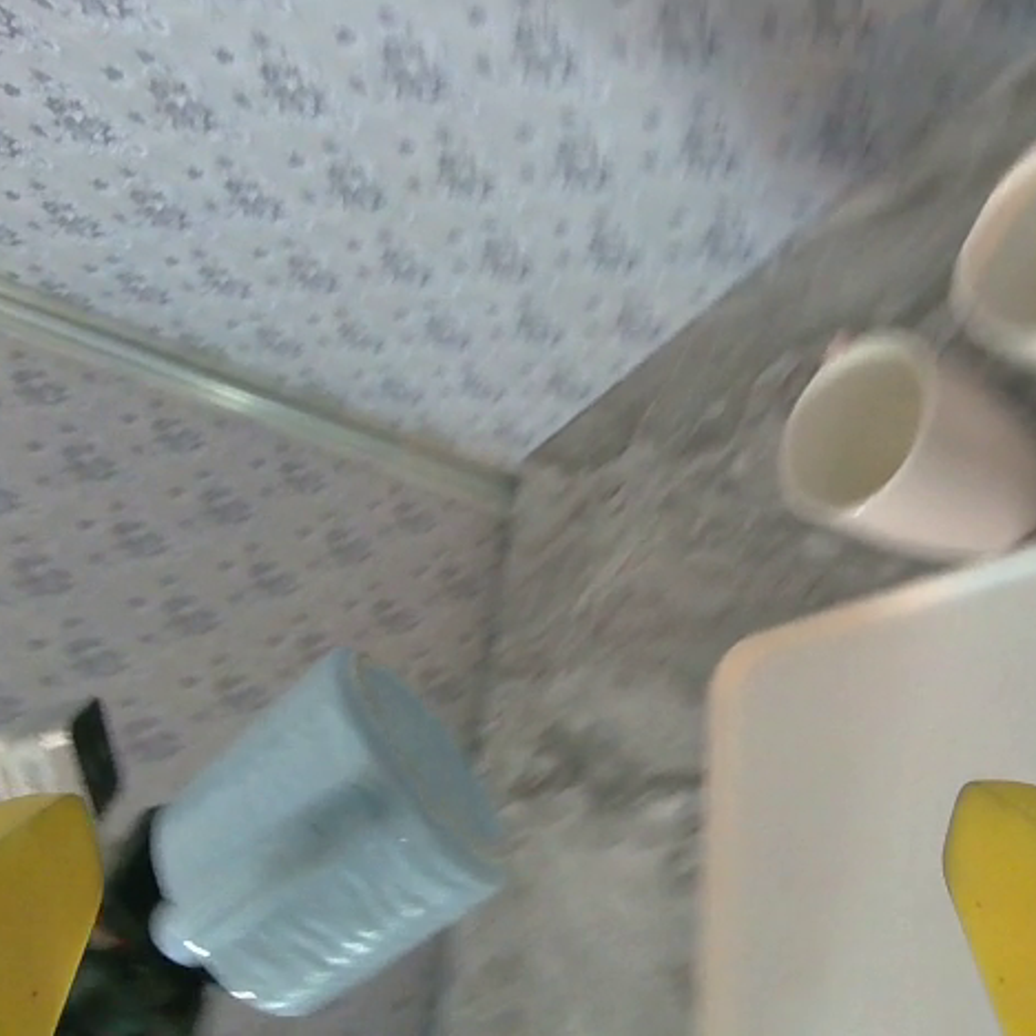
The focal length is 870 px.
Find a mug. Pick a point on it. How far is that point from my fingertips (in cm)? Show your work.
Where the fingertips would meet: pixel (524, 833), depth ≈ 9.3 cm
Mug: pixel (324, 868), depth ≈ 26.2 cm
Forward = object depth - fingertip depth = 26.2 - 9.3 = 16.9 cm
Right of the fingertips ≈ -5.9 cm
Down from the fingertips ≈ 7.5 cm
Distance = √(forward² + right² + down²) = √(16.9² + (-5.9)² + 7.5²) = 19.4 cm
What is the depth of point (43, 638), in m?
0.738
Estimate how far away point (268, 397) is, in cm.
89.7
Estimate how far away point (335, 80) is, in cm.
57.1
